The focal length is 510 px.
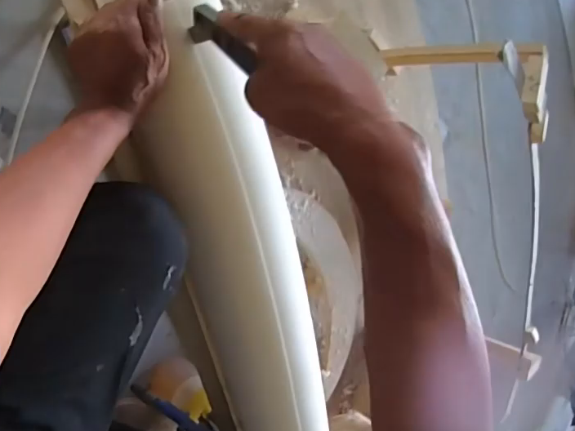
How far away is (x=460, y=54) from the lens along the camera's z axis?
2.314ft

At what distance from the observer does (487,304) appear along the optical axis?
2160 mm

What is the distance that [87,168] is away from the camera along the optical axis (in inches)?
15.28

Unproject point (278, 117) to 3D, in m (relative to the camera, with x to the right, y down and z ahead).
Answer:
(-0.003, -0.062, 0.318)

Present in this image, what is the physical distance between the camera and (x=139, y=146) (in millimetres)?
500

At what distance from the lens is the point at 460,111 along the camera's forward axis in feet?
5.647

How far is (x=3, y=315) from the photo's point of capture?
0.285m

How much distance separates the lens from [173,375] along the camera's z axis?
102.3 centimetres

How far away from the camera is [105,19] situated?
40.9 centimetres

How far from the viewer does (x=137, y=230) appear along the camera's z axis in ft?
1.396
